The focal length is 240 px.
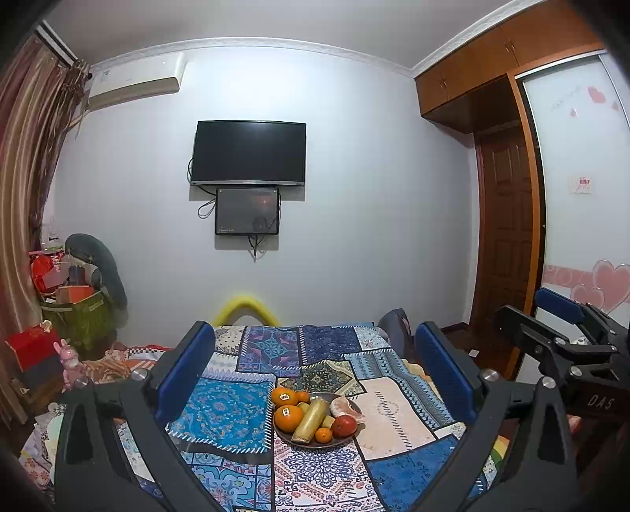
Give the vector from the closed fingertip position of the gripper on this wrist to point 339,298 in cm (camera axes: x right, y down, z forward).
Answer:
(16.5, 27.7, 155.0)

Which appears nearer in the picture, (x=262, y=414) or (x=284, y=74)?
(x=262, y=414)

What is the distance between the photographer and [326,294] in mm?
1653

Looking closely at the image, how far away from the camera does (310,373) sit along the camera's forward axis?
2.142 feet

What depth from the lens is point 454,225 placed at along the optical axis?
1931 mm

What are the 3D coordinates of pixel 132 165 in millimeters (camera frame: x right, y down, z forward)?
(-1243, -597, 1208)

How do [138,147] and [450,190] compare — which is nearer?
[138,147]

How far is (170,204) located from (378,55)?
79.28 inches

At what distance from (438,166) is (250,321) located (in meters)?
1.958

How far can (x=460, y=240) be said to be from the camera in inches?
77.50

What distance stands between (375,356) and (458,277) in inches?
67.69

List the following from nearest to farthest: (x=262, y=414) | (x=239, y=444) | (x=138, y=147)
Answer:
1. (x=239, y=444)
2. (x=262, y=414)
3. (x=138, y=147)

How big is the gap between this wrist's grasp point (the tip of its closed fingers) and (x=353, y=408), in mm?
467

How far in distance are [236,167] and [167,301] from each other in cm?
97.6

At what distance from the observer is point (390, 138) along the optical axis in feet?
5.506

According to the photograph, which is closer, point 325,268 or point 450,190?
point 325,268

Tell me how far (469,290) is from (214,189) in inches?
93.43

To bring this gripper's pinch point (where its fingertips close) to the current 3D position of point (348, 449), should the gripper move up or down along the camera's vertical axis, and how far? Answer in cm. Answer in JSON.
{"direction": "down", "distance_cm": 34.6}

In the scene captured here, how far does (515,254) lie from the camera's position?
150.7cm

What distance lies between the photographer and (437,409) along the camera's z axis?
1.460 feet

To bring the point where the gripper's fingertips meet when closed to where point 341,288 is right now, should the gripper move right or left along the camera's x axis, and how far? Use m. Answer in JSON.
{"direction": "right", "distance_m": 0.183}

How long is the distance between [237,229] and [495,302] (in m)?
2.192

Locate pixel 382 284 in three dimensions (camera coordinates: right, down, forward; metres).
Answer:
(0.501, 0.233, 1.766)

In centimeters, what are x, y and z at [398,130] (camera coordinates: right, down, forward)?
(66.7, -99.7, 169.0)

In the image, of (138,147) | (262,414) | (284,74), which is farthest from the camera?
(284,74)

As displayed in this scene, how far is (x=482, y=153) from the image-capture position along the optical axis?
1.780 meters

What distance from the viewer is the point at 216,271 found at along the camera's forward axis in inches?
56.91
